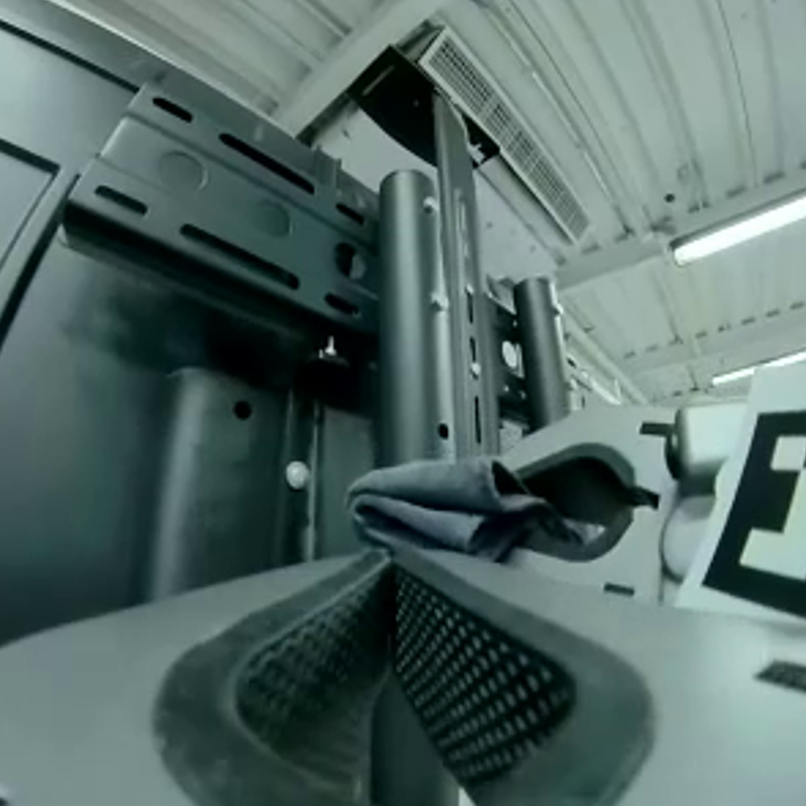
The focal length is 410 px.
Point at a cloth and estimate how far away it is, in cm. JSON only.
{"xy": [474, 506], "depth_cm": 15.1}
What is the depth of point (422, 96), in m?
0.563
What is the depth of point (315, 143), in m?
1.612
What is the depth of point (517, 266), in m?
2.116
